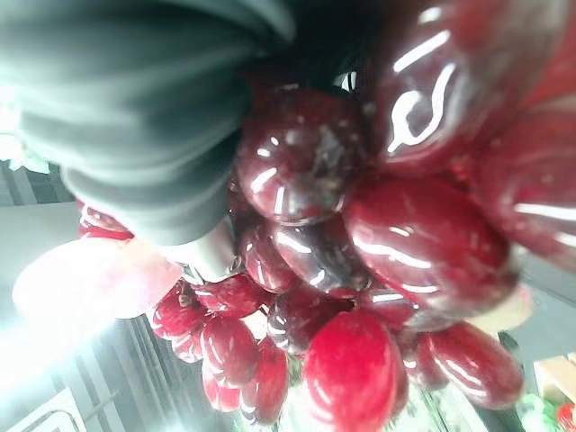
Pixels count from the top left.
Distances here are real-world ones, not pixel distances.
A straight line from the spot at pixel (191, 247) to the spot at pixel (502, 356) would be 4 in long.
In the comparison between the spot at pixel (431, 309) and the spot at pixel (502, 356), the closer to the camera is the spot at pixel (431, 309).
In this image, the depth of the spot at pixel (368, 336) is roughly 3 in.
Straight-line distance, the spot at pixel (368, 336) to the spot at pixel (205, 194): 2 in.
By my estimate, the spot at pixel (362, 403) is 3 in from the camera.
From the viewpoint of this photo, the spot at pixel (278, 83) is 3 in away.
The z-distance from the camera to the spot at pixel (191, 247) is 3 in.
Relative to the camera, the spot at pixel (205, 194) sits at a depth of 3 in.
